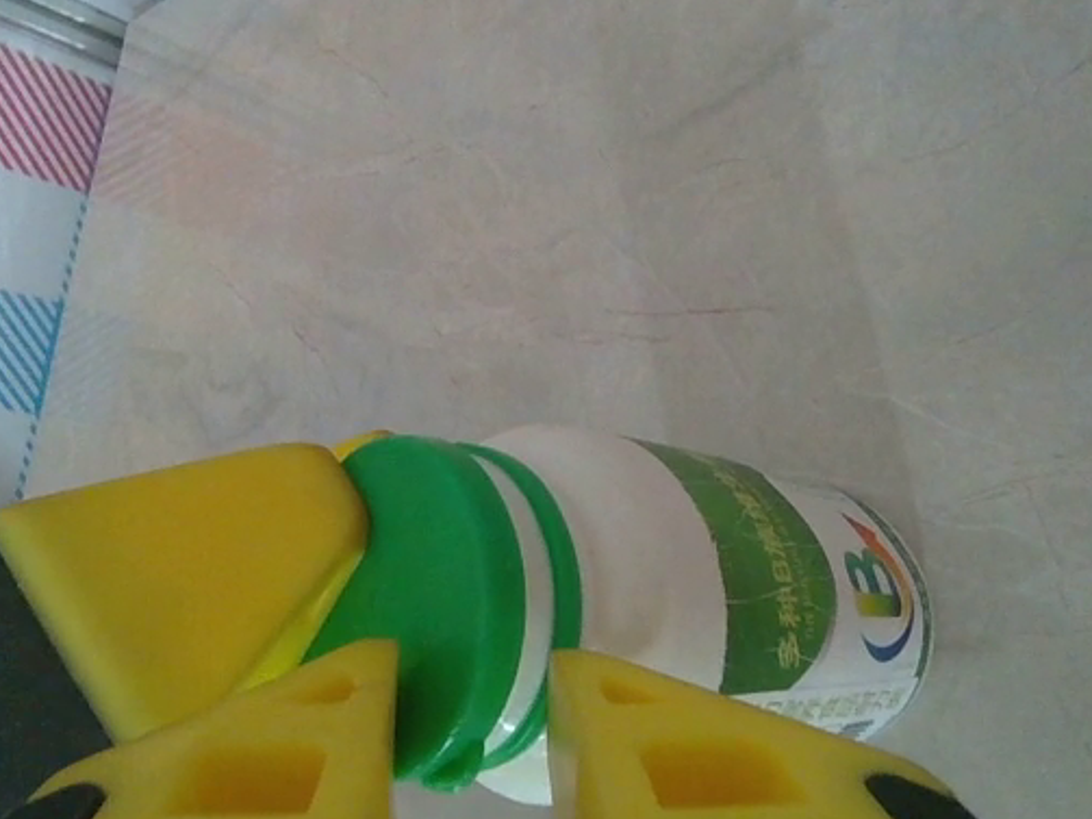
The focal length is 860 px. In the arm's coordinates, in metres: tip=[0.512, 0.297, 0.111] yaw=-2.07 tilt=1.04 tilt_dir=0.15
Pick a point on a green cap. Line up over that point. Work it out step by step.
Green cap: pixel (435, 609)
Going straight down, the gripper lands at: (479, 694)
Error right in the picture ≈ 0.000 m
Error up in the picture ≈ 0.009 m
Picture right, in the arm's axes = (cos(yaw), sin(yaw)) = (cos(-2.07), sin(-2.07)) = (-0.479, -0.878)
Picture up, in the arm's axes = (-sin(yaw), cos(yaw)) = (0.878, -0.479)
Move = error right · picture right + error up · picture up = 0.000 · (-0.479, -0.878) + 0.009 · (0.878, -0.479) = (0.008, -0.004) m
Target = tip + move = (0.512, 0.297) + (0.008, -0.004) = (0.520, 0.293) m
Length of the move = √(0.008² + (-0.004)²) = 0.009 m
Lined up already (within 0.02 m)? 0.009 < 0.02, so yes
